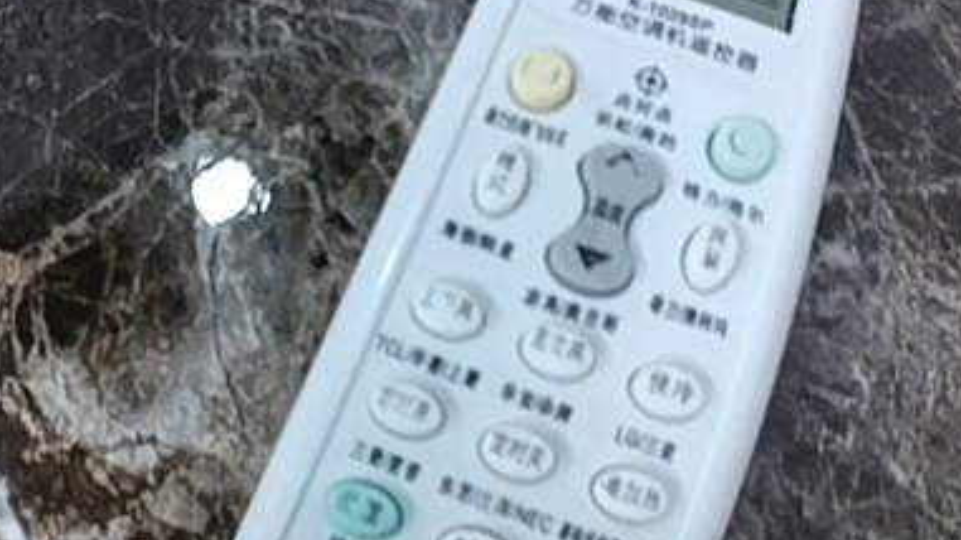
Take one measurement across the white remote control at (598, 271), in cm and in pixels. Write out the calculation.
Physical span ≈ 4.9 cm
Edges: (395, 186), (783, 349)
Span in pixels = √((783 - 395)² + (349 - 186)²) = 421 px
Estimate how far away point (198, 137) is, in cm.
12.8
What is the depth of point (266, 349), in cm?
11.6
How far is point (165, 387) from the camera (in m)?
0.115
